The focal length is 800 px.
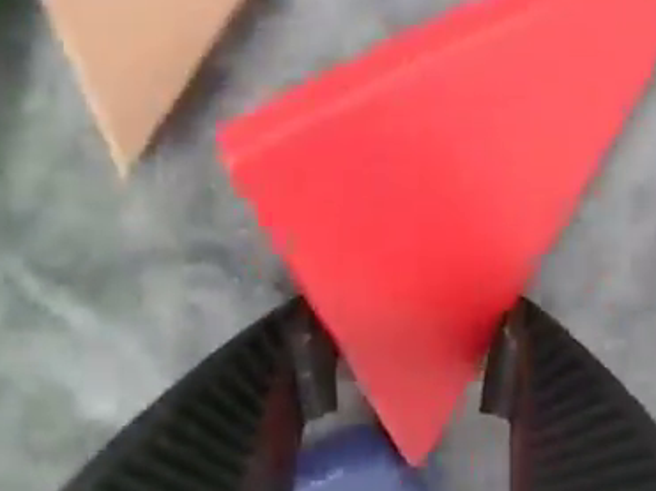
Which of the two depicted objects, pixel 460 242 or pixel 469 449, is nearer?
pixel 460 242

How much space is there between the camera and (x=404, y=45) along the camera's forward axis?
10.0 centimetres

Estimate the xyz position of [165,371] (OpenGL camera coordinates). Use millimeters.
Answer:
(-27, -21, -138)

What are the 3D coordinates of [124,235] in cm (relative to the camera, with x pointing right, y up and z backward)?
(-3.1, 0.2, -12.7)

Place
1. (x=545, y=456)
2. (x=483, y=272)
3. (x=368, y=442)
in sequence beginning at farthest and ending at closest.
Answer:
(x=368, y=442) → (x=483, y=272) → (x=545, y=456)

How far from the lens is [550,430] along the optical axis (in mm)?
97

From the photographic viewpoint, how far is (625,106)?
10.8 cm

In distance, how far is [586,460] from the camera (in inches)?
3.58

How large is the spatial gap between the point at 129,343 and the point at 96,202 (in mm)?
25

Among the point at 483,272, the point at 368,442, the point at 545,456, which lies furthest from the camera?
the point at 368,442

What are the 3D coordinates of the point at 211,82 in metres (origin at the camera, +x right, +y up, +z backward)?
(-0.017, 0.023, -0.115)

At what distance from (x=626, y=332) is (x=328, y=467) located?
0.056 m

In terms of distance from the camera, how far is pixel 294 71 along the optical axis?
114 mm

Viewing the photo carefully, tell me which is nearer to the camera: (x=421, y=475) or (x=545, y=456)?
(x=545, y=456)

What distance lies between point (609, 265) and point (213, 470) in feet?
0.235

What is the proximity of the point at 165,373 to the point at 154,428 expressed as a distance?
0.041 m

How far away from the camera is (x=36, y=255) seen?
0.128 metres

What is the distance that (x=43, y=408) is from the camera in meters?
0.142

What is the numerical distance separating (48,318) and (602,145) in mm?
90

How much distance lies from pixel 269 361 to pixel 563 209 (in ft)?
0.154

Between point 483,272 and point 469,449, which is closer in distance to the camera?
point 483,272

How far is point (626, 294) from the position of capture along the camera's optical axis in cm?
13.0

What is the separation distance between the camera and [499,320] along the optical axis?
12.1cm
